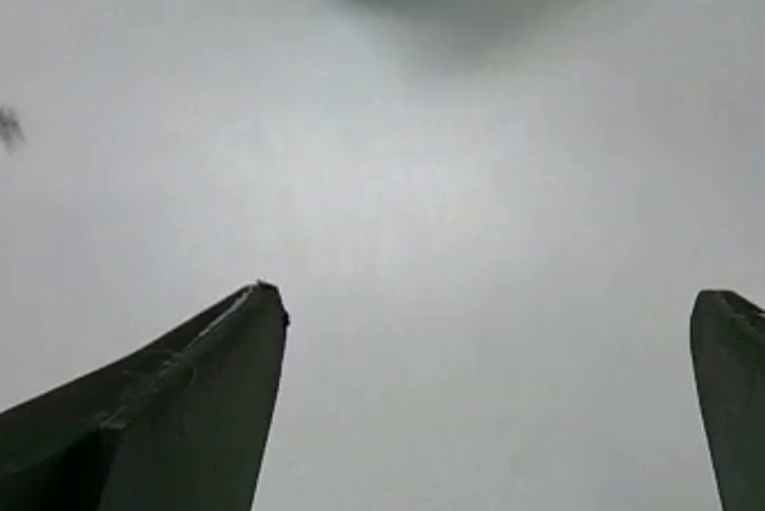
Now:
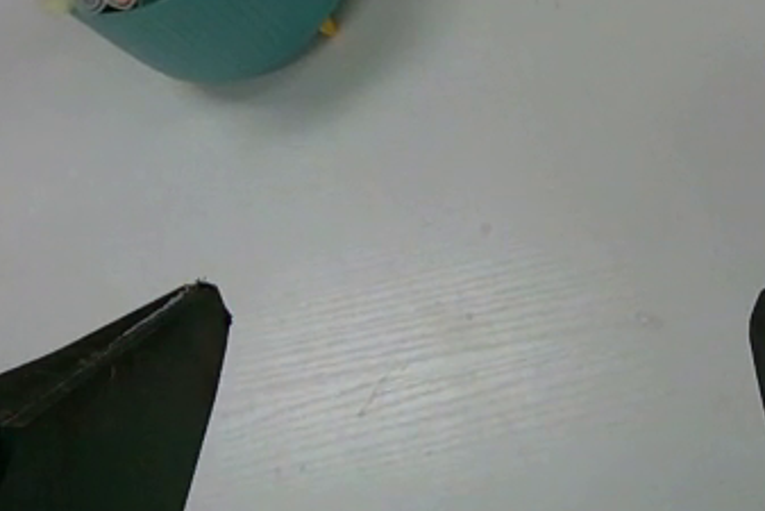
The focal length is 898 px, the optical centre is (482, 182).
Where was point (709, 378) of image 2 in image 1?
out of view
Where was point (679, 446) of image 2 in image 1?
out of view
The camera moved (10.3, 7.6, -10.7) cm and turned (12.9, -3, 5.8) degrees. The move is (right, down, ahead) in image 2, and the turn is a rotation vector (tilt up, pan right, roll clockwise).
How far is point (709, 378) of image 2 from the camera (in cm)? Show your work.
Same point in image 1: out of view, so can't triangulate
Depth by eye ≈ 35.1 cm
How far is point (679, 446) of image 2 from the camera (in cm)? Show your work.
Same point in image 1: out of view, so can't triangulate
Depth by eye ≈ 34.5 cm
